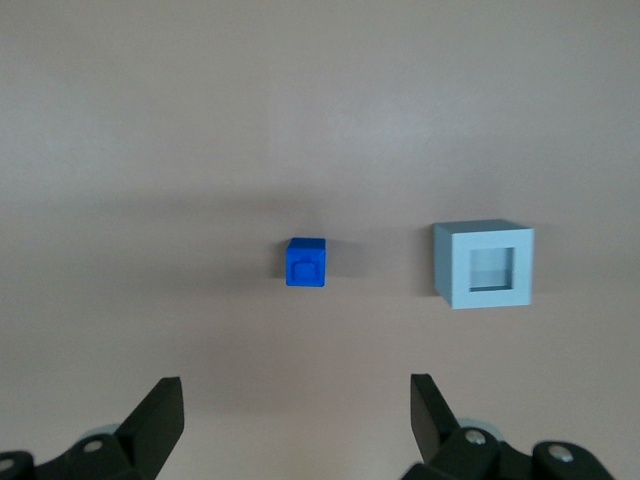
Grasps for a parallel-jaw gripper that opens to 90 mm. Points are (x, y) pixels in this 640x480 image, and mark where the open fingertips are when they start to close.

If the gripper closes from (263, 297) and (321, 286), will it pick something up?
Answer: No

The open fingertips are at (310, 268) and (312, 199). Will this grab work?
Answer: No

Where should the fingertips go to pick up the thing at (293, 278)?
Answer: [[279, 263], [334, 264]]

